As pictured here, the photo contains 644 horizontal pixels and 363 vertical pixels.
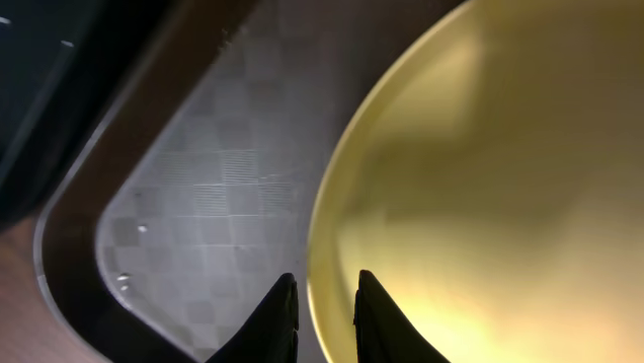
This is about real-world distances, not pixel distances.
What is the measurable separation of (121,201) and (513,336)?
16.3 cm

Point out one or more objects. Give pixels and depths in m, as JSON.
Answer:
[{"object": "plate", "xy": [485, 182], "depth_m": 0.114}]

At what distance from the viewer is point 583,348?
0.414 ft

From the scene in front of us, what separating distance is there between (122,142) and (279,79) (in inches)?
2.36

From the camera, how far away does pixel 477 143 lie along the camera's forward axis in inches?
4.35

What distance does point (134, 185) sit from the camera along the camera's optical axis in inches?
4.91

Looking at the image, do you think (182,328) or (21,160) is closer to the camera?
(21,160)

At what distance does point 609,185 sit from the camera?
0.365ft

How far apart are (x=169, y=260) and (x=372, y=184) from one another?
8.8cm

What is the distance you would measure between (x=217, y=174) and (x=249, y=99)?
30 millimetres

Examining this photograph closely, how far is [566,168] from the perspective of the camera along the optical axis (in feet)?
0.365

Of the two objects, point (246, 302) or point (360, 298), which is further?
point (246, 302)

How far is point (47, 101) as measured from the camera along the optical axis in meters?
0.116

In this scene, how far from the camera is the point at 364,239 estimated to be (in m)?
0.120

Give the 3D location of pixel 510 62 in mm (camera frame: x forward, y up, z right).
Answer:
(102, 37, 59)

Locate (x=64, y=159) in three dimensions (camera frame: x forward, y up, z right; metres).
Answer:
(0.120, 0.008, -0.095)

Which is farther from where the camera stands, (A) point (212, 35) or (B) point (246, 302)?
(B) point (246, 302)

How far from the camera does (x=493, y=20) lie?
0.097 meters
